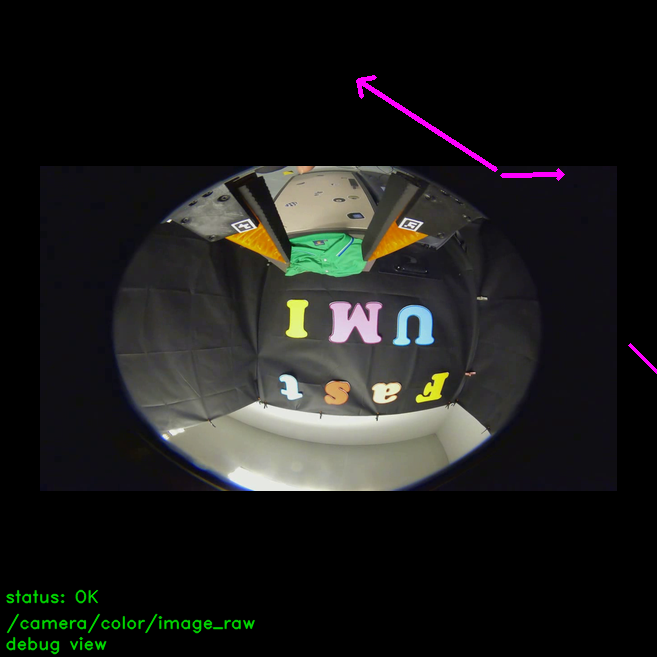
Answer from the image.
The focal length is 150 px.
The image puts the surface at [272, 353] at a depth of 1090 mm.
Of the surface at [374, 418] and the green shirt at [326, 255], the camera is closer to the green shirt at [326, 255].
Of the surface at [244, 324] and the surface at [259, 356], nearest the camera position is the surface at [244, 324].
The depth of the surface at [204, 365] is 620 mm.
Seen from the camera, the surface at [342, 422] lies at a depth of 1078 mm.
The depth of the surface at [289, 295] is 1037 mm.
